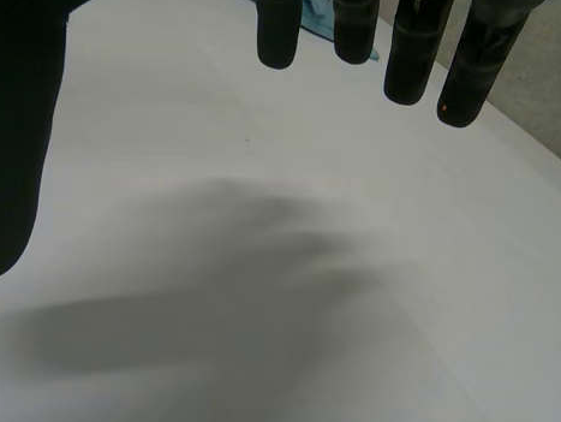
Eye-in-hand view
point 196,29 z-depth - 36.8cm
nearer the camera, point 225,398 or point 54,415 - Point 54,415
more remote of point 545,326 and point 65,346 - Point 545,326
point 538,253 range from camera - 33.7cm
estimated 3D distance, point 54,415 to point 196,29 - 31.7cm
point 101,398 distance from lens - 12.4cm
distance point 538,253 to point 65,346 - 31.8cm
